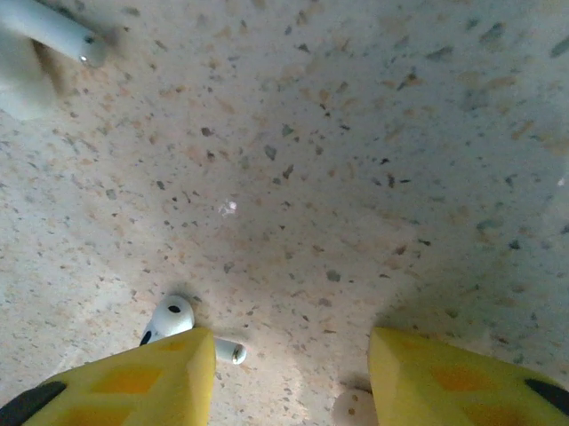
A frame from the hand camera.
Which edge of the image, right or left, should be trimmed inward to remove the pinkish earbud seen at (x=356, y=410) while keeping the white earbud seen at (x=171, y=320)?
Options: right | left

right

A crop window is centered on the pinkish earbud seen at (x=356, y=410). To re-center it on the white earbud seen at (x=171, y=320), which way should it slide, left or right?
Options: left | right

left

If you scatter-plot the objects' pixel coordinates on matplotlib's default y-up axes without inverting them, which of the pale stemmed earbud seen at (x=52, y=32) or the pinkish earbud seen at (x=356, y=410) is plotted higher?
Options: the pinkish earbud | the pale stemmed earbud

the pinkish earbud

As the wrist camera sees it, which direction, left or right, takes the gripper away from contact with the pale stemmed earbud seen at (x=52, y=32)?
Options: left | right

right

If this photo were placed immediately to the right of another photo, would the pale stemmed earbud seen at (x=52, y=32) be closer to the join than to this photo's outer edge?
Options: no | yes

yes

